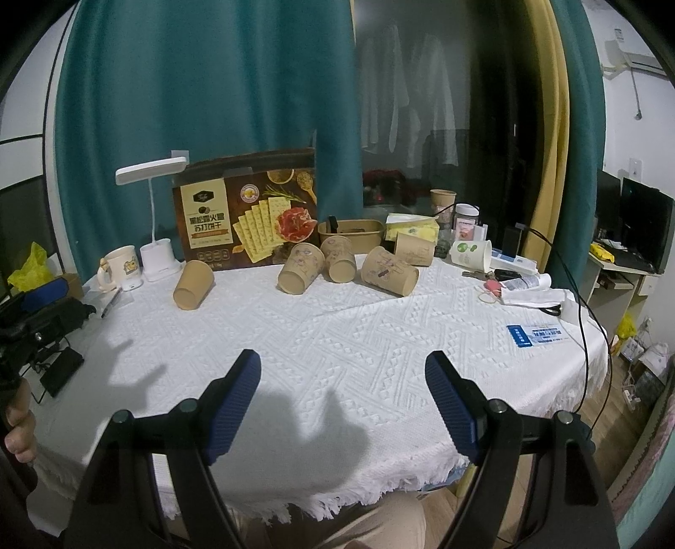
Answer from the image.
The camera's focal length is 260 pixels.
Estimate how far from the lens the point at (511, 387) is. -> The camera is 25 cm from the point at (511, 387).
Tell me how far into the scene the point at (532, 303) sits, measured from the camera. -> Looks like 38 cm.
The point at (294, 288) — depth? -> The point at (294, 288) sits about 46 cm away.
